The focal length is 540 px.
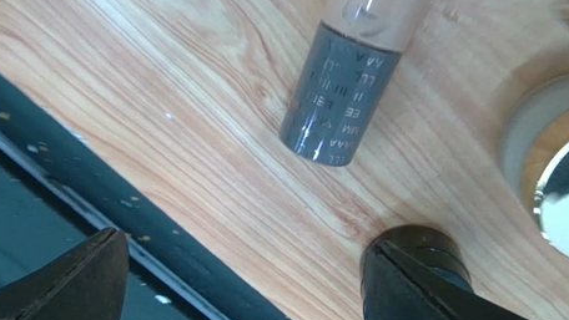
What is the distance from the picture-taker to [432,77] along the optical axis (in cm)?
21.3

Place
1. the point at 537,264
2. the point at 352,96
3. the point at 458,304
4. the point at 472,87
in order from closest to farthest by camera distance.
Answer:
the point at 458,304, the point at 352,96, the point at 472,87, the point at 537,264

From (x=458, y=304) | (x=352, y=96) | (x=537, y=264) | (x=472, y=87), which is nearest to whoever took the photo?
(x=458, y=304)

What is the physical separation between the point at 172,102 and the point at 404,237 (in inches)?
4.51

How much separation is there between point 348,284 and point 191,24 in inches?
5.42

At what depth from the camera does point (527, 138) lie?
19.5 centimetres

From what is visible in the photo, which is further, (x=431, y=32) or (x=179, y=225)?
(x=179, y=225)

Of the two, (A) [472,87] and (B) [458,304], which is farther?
(A) [472,87]

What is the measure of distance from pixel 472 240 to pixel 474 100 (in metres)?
0.064

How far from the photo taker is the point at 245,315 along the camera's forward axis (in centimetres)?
27.5

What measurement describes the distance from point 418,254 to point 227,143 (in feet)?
0.300

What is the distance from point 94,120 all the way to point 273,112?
7.9cm

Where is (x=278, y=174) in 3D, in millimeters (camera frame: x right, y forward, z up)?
(-3, 234, -7)

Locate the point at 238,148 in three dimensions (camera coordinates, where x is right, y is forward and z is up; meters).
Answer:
(-0.020, 0.231, 0.005)

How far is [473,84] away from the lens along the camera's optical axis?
0.212m

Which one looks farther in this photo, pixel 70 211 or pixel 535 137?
pixel 70 211

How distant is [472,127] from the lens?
0.219 meters

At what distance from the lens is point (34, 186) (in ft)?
0.820

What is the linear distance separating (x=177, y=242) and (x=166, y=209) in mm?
20

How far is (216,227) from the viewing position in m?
0.248

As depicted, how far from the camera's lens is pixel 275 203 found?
240 mm

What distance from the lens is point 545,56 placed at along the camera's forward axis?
20.6 cm

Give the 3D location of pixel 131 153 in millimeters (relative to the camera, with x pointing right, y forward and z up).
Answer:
(-68, 236, 3)
